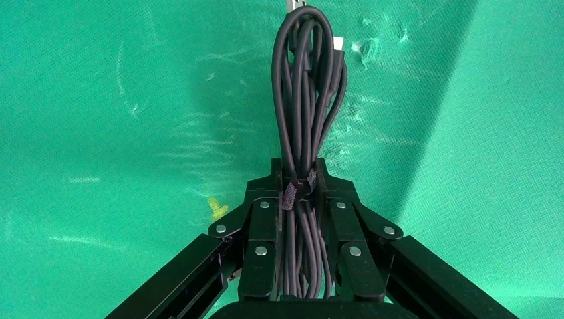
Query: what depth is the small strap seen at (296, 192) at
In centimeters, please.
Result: Approximately 14.7 centimeters.
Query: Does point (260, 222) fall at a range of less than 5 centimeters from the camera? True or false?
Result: False.
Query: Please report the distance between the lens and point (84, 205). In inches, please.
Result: Approximately 6.9 inches.
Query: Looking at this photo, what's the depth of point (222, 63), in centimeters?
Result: Approximately 15.9 centimeters.
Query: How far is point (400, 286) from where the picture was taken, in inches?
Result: Approximately 3.9 inches.
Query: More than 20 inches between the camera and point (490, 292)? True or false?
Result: False.
